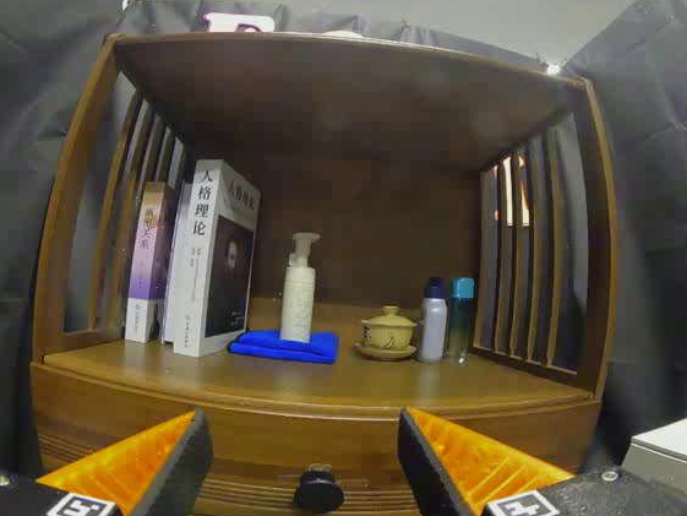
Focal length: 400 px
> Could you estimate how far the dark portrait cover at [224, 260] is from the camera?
500 millimetres
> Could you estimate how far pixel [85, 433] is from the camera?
270 millimetres
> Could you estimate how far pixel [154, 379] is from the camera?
318 millimetres
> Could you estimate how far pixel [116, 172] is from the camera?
411 millimetres
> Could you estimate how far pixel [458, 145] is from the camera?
588 millimetres
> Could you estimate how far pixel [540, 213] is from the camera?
488 millimetres
